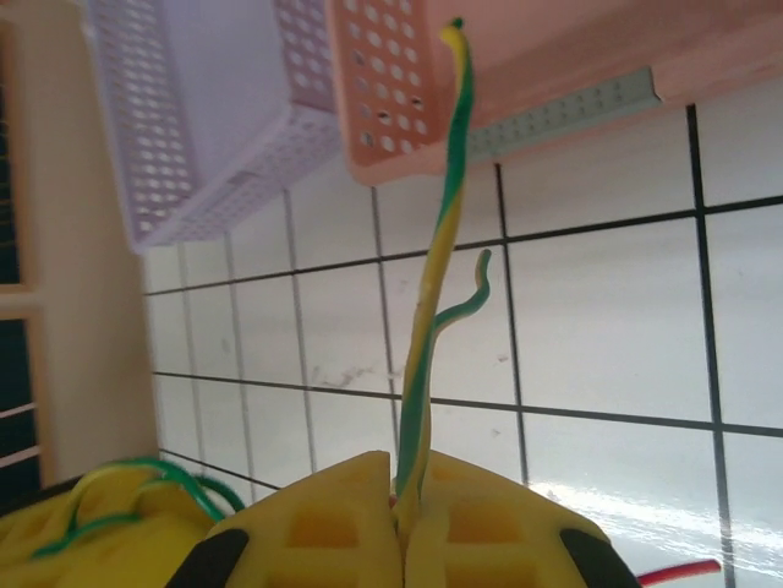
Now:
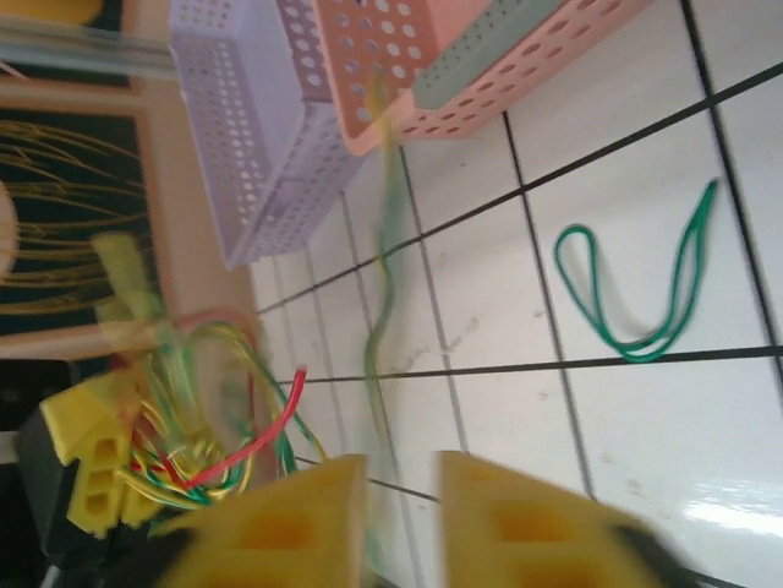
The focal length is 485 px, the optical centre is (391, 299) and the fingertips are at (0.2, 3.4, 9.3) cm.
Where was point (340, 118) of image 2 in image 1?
[345, 139]
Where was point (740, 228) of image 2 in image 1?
[707, 326]
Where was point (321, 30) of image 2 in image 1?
[333, 37]
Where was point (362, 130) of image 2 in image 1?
[371, 159]
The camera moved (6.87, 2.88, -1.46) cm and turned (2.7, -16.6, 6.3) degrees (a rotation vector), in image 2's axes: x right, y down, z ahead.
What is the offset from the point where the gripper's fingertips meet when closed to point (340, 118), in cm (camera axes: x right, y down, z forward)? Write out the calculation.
Same point in image 1: (345, 139)
Lens distortion: small
Corrected for the turn = (345, 139) rotated by (-2.7, 16.6, -6.3) degrees = (470, 161)
Shift in x = 470 - 340 = 130 px
Pixels from centre = 470 - 391 = 79 px
Depth = (focal length · move right - pixels from centre · move ahead) / shift = (485 · 6.87 - 79 · (-1.46)) / 130 = (3331.95 - (-115.34)) / 130 = 3447.29 / 130 = 26.5 cm
Right of the camera = (x - centre x) · depth / focal length = (340 - 391) · 26.5 / 485 = -2.8 cm
Down from the camera = (y - centre y) · depth / focal length = (118 - 299) · 26.5 / 485 = -9.9 cm
From the fingertips = (right, down, depth) - fingertips = (-2.8, -9.9, 26.5) - (0.2, 3.4, 9.3) = (-3.0, -13.3, 17.2) cm
Between the fingers? no
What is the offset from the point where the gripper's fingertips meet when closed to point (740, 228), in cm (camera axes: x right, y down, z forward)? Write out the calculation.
Same point in image 1: (707, 326)
Lens distortion: small
Corrected for the turn = (707, 326) rotated by (-2.7, 16.6, -6.3) degrees = (967, 306)
Shift in x = 967 - 740 = 227 px
Pixels from centre = 967 - 391 = 576 px
Depth = (focal length · move right - pixels from centre · move ahead) / shift = (485 · 6.87 - 576 · (-1.46)) / 227 = (3331.95 - (-840.96)) / 227 = 4172.91 / 227 = 18.4 cm
Right of the camera ≈ 13.5 cm
Down from the camera ≈ -2.7 cm
From the fingertips = (right, down, depth) - fingertips = (13.5, -2.7, 18.4) - (0.2, 3.4, 9.3) = (13.3, -6.1, 9.1) cm
Between the fingers? no
